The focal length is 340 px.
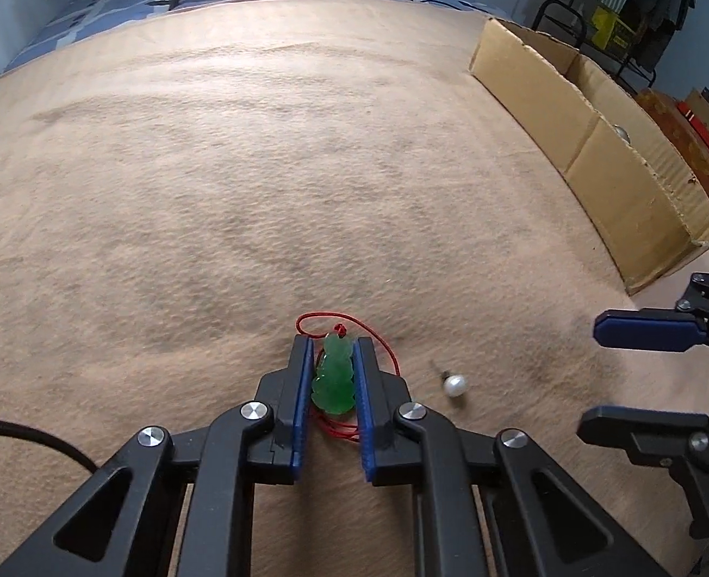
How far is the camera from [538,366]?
13.8 centimetres

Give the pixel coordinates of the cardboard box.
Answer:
(617, 180)

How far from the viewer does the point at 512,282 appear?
6.16 inches

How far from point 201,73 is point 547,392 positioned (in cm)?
29.5

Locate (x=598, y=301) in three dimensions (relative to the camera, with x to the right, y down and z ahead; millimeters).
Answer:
(148, 11, 164)

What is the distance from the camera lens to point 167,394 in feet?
0.346

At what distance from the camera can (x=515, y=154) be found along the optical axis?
0.686 feet

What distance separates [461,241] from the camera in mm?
161

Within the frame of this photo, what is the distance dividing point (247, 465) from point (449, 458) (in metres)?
0.045

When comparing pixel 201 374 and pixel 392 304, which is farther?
pixel 392 304

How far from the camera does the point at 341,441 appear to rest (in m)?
0.112

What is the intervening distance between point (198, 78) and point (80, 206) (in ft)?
0.426

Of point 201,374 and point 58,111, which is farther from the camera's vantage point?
point 58,111

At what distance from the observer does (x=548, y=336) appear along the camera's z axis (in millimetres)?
146

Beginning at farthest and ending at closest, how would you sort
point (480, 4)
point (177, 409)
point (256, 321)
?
point (480, 4) → point (256, 321) → point (177, 409)

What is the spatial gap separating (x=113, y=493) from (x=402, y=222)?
0.508 ft

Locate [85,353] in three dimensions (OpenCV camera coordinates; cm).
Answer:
(-10.8, 2.9, 10.2)

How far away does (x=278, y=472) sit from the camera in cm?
6.9
